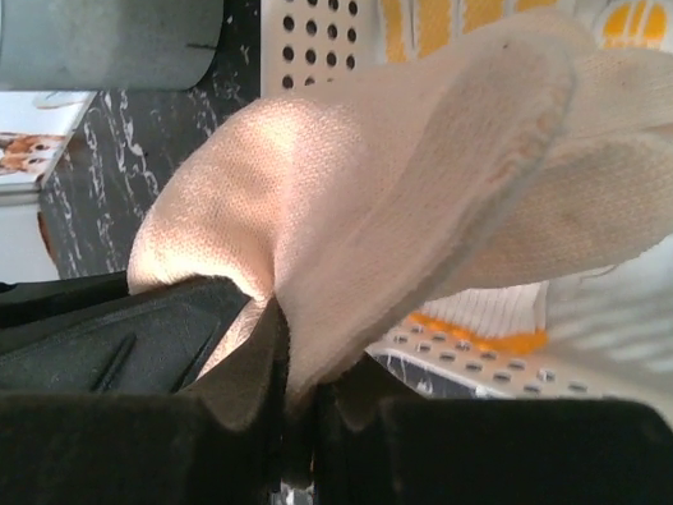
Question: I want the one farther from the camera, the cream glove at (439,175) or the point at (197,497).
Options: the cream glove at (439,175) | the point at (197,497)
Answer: the cream glove at (439,175)

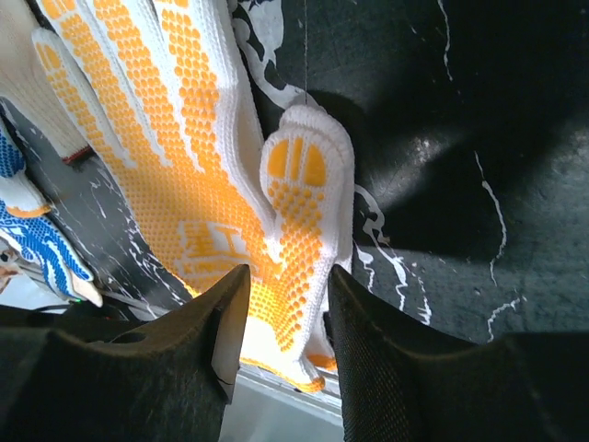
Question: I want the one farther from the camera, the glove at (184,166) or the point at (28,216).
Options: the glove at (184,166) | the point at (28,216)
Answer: the point at (28,216)

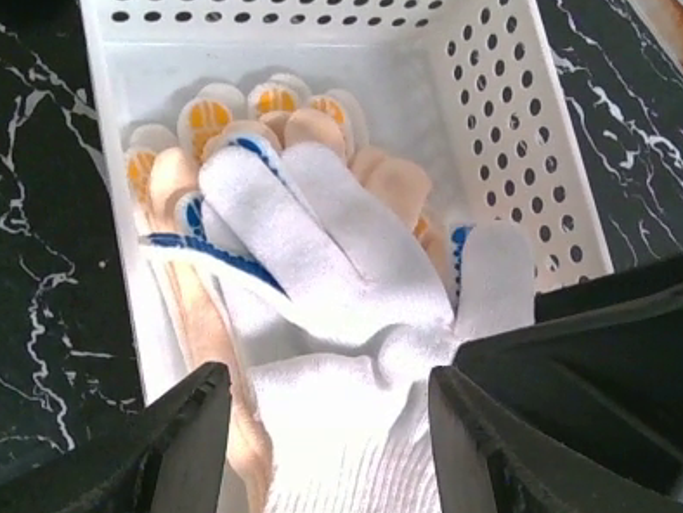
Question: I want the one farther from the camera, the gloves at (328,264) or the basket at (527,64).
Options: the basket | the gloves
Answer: the basket

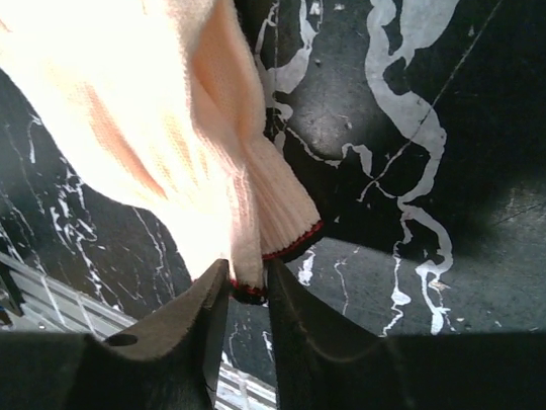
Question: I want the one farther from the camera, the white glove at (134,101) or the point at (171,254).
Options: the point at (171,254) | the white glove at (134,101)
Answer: the point at (171,254)

